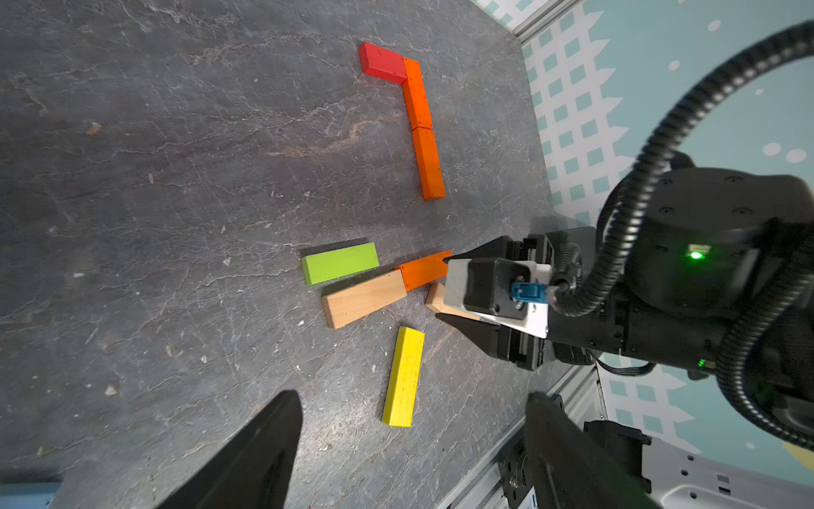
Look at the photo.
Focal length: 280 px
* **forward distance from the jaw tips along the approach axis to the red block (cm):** 34.2
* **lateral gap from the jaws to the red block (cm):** 3.4 to the left
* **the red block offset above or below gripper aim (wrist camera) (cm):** 11.8 up
